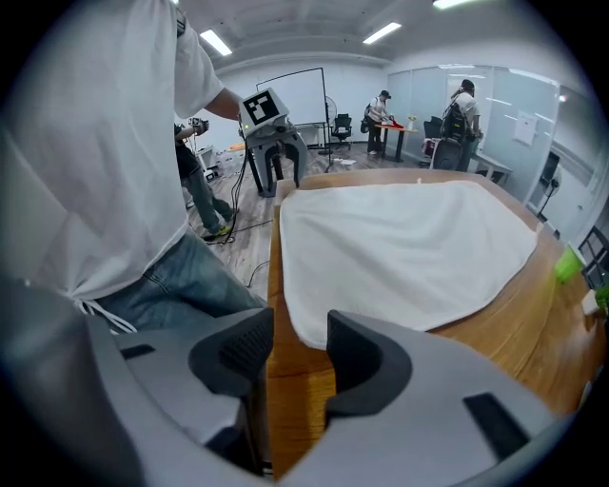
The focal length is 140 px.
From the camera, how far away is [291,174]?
2640 mm

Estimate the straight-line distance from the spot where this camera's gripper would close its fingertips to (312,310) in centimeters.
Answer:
4.2

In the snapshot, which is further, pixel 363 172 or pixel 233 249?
pixel 233 249

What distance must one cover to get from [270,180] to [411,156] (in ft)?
14.800

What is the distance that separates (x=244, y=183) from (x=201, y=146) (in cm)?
331.7

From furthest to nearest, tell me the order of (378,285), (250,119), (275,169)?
(275,169) > (250,119) > (378,285)

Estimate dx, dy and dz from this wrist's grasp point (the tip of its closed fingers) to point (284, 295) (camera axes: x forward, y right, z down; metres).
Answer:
(0.049, -0.014, 0.011)

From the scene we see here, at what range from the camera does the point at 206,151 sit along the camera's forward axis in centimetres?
377.0

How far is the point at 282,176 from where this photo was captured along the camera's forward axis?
2.074m

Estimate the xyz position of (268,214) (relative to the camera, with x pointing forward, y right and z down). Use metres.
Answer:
(1.730, -0.415, -0.312)

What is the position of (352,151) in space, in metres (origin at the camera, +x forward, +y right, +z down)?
(3.527, 1.409, -2.471)

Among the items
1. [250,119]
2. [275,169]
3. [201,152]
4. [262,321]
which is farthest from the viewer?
[201,152]

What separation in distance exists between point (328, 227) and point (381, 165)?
3.295m

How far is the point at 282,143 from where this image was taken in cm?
26.4

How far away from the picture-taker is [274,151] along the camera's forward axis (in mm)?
270

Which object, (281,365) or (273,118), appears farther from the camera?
(273,118)

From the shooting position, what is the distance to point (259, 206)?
1899mm

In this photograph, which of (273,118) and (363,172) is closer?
(273,118)

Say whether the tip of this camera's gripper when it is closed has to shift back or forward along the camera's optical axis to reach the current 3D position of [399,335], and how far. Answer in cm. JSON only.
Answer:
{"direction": "back", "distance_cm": 5.3}

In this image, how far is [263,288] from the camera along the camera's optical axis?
103.8cm

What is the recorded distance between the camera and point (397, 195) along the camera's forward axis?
27.1 cm

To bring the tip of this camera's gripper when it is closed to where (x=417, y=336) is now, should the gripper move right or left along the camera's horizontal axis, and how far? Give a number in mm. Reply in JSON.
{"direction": "right", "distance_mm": 61}

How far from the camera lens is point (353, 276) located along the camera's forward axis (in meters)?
0.158

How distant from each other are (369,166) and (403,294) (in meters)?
3.136

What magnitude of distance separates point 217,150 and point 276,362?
19.224 feet

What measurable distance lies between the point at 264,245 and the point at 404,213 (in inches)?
49.83

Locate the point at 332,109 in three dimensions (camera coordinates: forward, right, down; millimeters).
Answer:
(3355, 902, -3881)
